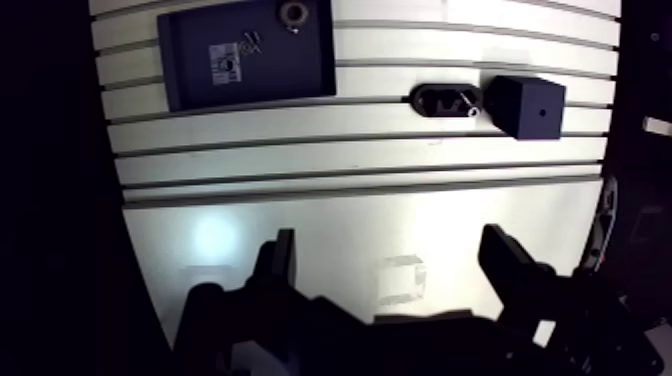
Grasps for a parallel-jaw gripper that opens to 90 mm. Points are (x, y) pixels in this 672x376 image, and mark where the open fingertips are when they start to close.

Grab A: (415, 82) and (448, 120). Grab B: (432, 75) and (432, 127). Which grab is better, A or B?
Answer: B

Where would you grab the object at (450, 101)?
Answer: [[444, 74], [449, 128]]

